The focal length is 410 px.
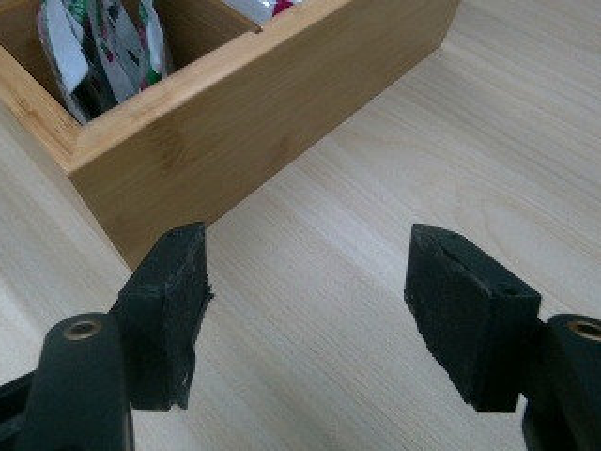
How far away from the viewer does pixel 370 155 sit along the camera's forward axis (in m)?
0.213

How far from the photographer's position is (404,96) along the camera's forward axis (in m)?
0.237

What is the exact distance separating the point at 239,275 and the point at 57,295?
7.6 cm

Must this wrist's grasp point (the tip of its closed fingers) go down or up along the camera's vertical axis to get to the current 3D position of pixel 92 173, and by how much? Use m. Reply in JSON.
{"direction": "up", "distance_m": 0.021}

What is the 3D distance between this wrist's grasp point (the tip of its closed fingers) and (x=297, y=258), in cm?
6.8

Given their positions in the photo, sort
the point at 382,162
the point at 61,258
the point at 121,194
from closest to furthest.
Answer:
the point at 121,194 < the point at 61,258 < the point at 382,162

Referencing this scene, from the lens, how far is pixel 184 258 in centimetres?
8.0

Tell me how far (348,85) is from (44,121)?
13.5 centimetres

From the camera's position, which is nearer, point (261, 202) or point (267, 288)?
point (267, 288)

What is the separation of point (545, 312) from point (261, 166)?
13.6 centimetres

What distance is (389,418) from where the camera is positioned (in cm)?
15.1

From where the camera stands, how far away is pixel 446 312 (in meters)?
0.084

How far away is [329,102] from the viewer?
196 mm

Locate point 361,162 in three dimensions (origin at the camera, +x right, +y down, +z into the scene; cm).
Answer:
(3.0, -3.2, 21.0)

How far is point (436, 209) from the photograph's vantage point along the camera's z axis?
0.654 ft

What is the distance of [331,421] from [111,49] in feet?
0.518

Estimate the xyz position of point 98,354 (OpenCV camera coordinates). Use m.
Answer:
(-0.029, 0.019, 0.057)

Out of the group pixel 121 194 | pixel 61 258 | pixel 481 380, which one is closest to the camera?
pixel 481 380

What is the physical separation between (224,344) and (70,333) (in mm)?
102

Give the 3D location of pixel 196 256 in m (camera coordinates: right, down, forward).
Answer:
(-0.023, 0.007, 0.088)

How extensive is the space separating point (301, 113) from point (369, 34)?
46 millimetres

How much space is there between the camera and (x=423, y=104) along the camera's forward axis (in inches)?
9.24

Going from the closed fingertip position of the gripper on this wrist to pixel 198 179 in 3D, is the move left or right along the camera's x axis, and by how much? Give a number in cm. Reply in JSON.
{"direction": "left", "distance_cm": 4.0}

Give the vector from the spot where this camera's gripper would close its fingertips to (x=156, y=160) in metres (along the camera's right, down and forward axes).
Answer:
(-0.047, -0.027, 0.015)

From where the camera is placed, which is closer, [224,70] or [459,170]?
[224,70]

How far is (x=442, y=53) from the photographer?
0.259m
